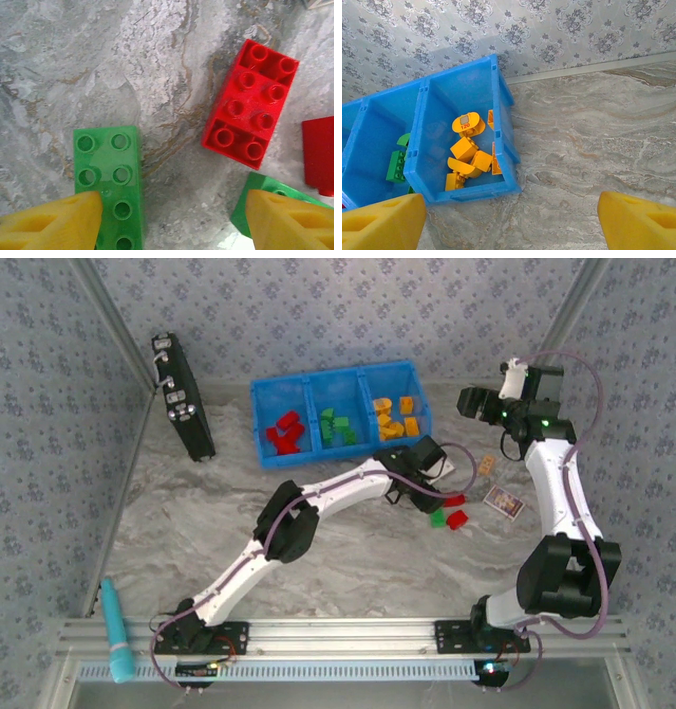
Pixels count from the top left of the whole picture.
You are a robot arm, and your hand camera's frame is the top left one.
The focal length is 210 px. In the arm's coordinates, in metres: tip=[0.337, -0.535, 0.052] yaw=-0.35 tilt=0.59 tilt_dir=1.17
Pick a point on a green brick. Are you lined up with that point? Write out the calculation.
Green brick: at (109, 179)
Going straight down, the gripper lands at: (171, 192)
Offset right in the picture ≈ -0.028 m
Offset up in the picture ≈ 0.011 m
Picture right, in the arm's axes = (cos(yaw), sin(yaw)) = (cos(-0.35), sin(-0.35)) = (0.939, -0.343)
Picture up, in the arm's axes = (-sin(yaw), cos(yaw)) = (0.343, 0.939)
Move = offset right × picture right + offset up × picture up = -0.028 × (0.939, -0.343) + 0.011 × (0.343, 0.939) = (-0.023, 0.020) m
Target = tip + move = (0.337, -0.535) + (-0.023, 0.020) = (0.314, -0.515) m
Distance to move = √((-0.023)² + 0.020²) = 0.030 m
Lined up (within 0.02 m)? 0.030 ≥ 0.02, so no
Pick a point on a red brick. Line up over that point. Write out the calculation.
Red brick: at (251, 104)
Going straight down, the gripper lands at: (171, 192)
Offset right in the picture ≈ 0.041 m
Offset up in the picture ≈ 0.047 m
Picture right, in the arm's axes = (cos(yaw), sin(yaw)) = (cos(-0.35), sin(-0.35)) = (0.939, -0.343)
Picture up, in the arm's axes = (-sin(yaw), cos(yaw)) = (0.343, 0.939)
Move = offset right × picture right + offset up × picture up = 0.041 × (0.939, -0.343) + 0.047 × (0.343, 0.939) = (0.055, 0.030) m
Target = tip + move = (0.337, -0.535) + (0.055, 0.030) = (0.392, -0.505) m
Distance to move = √(0.055² + 0.030²) = 0.063 m
Lined up before moving (within 0.02 m)? 0.063 ≥ 0.02, so no
